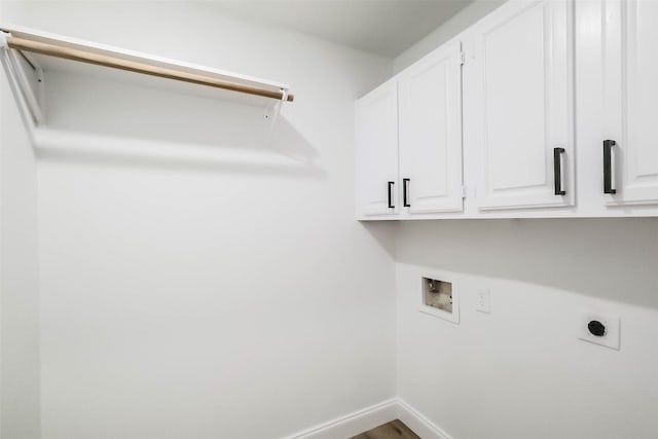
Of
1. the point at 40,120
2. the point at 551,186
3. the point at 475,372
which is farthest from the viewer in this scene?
the point at 475,372

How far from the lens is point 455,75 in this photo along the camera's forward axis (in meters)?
1.27

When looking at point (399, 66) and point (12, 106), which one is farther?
point (399, 66)

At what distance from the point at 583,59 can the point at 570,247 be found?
2.34 ft

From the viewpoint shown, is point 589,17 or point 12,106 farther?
point 12,106

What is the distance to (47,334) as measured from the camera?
4.13 ft

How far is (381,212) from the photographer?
1.73m

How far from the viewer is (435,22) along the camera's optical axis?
5.63ft

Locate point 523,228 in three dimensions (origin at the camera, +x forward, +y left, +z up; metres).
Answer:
(1.35, -0.91, -0.04)

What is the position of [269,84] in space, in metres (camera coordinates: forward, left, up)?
(1.41, 0.29, 0.66)

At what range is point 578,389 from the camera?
3.85 feet

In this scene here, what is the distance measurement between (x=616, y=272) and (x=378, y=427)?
5.58ft

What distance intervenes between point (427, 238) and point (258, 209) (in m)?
1.07

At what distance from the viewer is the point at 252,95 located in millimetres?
1479

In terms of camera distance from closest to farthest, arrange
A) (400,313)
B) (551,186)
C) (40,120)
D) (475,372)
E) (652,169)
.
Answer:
(652,169) → (551,186) → (40,120) → (475,372) → (400,313)

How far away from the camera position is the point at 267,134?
1.69 meters

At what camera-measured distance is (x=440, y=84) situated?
135cm

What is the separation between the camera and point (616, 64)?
80 centimetres

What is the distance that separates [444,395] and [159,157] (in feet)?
6.87

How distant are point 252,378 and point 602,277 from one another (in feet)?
5.66

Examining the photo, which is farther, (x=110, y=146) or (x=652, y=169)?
(x=110, y=146)

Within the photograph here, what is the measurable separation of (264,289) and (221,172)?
709mm

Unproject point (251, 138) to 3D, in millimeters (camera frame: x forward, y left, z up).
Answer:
(1656, 445, 465)
